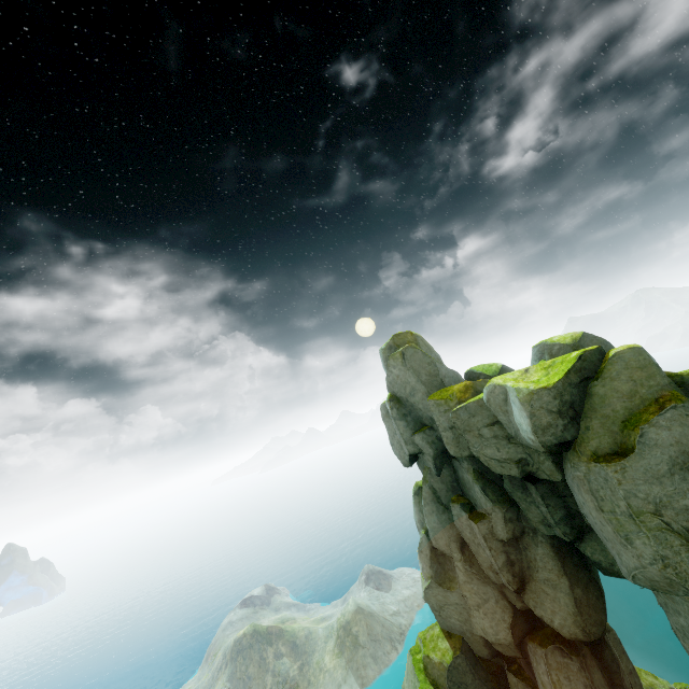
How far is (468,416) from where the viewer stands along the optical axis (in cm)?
1169

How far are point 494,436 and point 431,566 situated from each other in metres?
8.48

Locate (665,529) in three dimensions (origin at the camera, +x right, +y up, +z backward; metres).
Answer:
(6.69, -3.84, -7.17)

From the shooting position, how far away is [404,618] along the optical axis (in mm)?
46875

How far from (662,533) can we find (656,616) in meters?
51.3

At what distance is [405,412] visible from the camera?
52.9 feet

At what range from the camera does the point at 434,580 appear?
613 inches

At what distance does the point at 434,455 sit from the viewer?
15.2m

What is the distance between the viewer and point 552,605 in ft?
40.3

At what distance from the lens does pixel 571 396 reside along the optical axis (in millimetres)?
8938

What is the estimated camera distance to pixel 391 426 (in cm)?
1697

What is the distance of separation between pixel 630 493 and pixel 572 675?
33.2 feet

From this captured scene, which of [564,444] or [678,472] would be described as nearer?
[678,472]

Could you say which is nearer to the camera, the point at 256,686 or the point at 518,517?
the point at 518,517

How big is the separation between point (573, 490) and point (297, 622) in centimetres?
6177

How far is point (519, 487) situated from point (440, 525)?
492cm

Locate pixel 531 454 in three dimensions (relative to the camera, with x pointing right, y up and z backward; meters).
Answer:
(5.71, -3.37, -10.53)

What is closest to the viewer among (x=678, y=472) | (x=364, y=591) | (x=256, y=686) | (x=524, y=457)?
(x=678, y=472)

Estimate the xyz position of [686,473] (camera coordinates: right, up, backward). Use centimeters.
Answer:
(728, -274, -734)

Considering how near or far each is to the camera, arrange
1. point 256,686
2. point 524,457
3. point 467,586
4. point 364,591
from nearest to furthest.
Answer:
point 524,457
point 467,586
point 256,686
point 364,591

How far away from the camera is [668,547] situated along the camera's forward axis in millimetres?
7062

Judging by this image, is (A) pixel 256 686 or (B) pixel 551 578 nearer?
(B) pixel 551 578

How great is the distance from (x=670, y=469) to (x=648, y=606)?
5363cm
